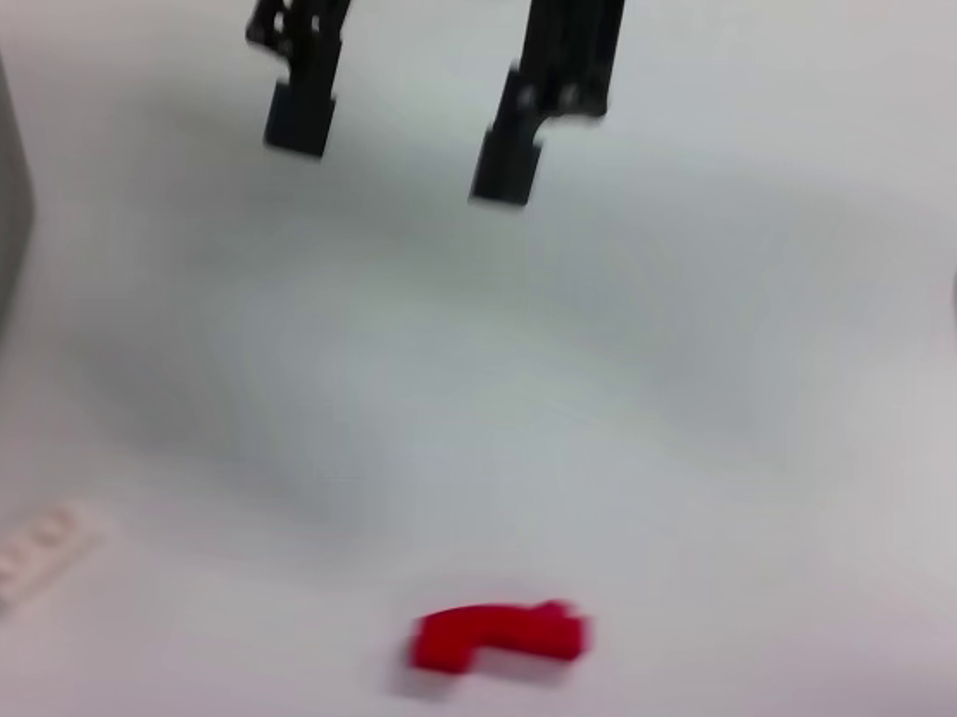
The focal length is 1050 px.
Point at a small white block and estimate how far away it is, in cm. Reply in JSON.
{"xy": [28, 559], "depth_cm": 29.2}
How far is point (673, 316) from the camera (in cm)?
36.4
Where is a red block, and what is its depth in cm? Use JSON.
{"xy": [500, 640], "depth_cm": 28.9}
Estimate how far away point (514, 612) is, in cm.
29.0
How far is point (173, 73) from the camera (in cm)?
40.7
